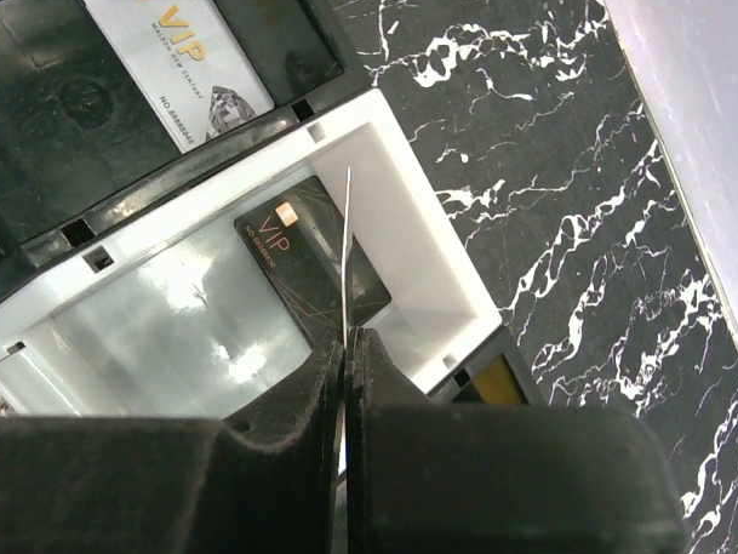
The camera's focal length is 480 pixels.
- sensor-to-spot at x=618, y=381 distance (centimeters): 38.0
- Euclidean distance the spot at x=662, y=10 to the spot at x=497, y=70 (centimeters): 16.4
- depth of the spot at x=78, y=33 (centimeters): 21.4
